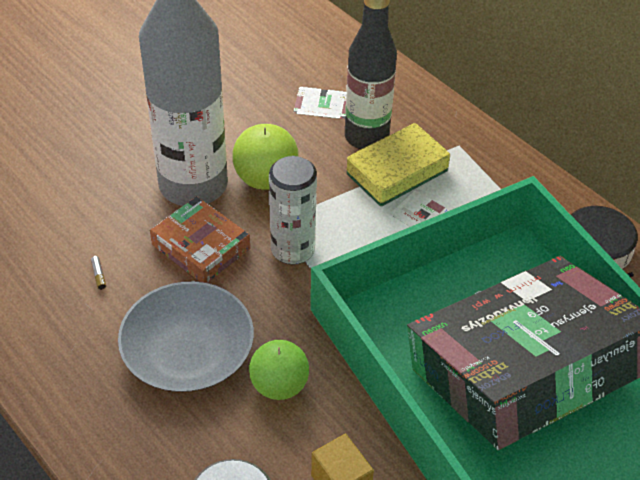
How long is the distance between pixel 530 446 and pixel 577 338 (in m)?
0.126

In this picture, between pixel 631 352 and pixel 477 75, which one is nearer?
pixel 631 352

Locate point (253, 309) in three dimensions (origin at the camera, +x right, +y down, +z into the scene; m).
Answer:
(-0.076, 0.080, 1.230)

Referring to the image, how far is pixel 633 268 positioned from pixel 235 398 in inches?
19.73

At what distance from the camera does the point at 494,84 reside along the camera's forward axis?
1.877 m

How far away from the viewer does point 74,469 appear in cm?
109.1

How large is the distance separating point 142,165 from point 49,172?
0.385 ft

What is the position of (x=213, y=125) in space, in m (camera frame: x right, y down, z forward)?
(-0.124, -0.133, 1.252)

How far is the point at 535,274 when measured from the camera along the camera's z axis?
3.888ft

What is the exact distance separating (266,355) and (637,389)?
40.3cm

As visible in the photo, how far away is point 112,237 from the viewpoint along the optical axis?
1297 mm

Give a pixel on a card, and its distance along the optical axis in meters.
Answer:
(320, 103), 1.463 meters

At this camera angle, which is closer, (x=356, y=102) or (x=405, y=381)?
(x=405, y=381)

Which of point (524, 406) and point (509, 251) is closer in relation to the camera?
point (524, 406)

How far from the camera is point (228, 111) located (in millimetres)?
1449

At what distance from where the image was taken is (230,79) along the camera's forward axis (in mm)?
1493

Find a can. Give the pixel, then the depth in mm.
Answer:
[293, 209], 1195 mm

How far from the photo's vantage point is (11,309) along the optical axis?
122.2 centimetres

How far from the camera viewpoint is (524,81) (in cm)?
181.3
